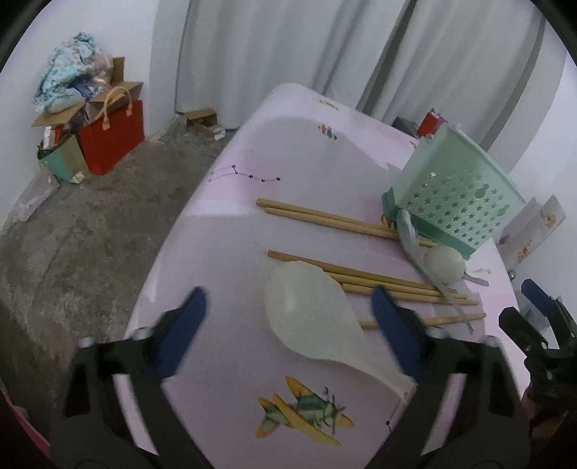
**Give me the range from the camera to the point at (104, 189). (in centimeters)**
69.7cm

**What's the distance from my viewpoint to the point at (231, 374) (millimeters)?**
114mm

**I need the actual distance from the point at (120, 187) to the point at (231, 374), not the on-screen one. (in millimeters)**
964mm

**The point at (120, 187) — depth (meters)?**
0.734m

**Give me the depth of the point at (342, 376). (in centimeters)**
13.2cm

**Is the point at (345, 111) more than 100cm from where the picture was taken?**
no

